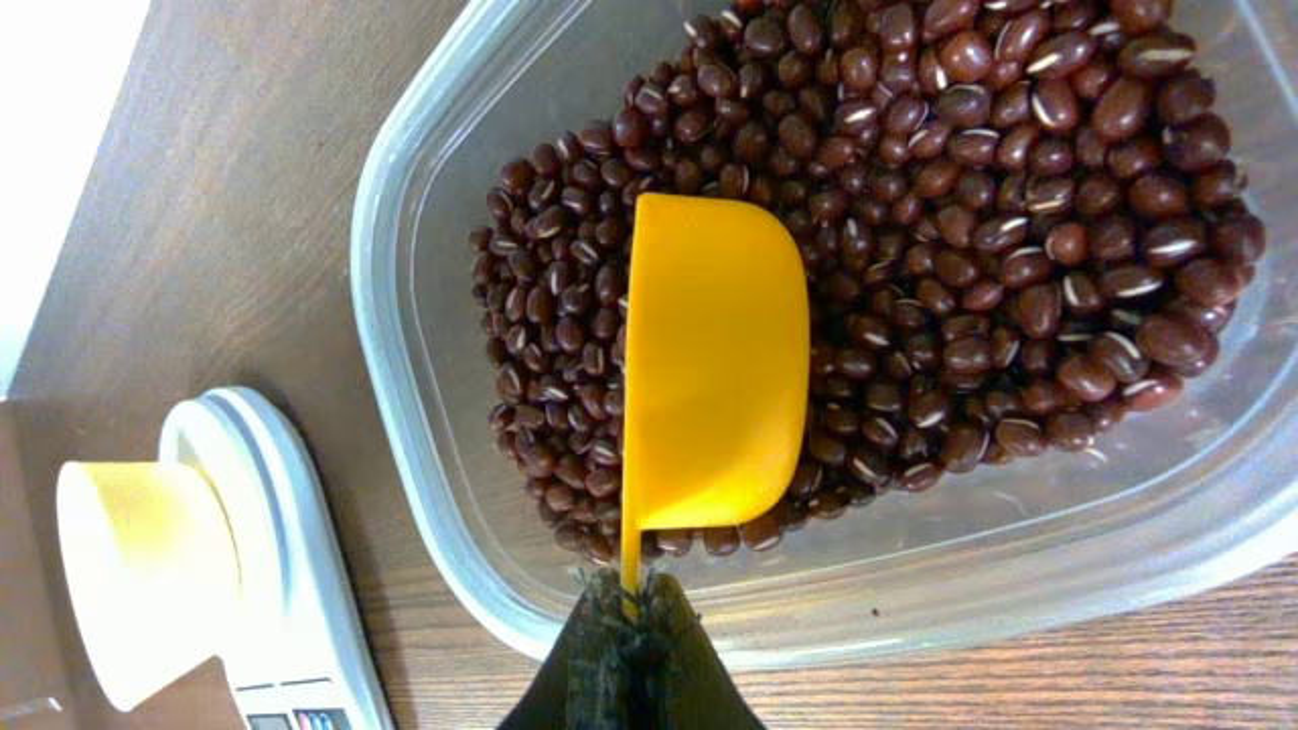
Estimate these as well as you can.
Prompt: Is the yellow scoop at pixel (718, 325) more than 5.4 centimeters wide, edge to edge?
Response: No

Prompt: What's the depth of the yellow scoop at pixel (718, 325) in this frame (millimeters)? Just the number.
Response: 102

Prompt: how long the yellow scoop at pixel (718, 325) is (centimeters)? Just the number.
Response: 5

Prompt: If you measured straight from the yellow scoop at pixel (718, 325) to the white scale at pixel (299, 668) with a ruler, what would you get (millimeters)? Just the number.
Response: 328

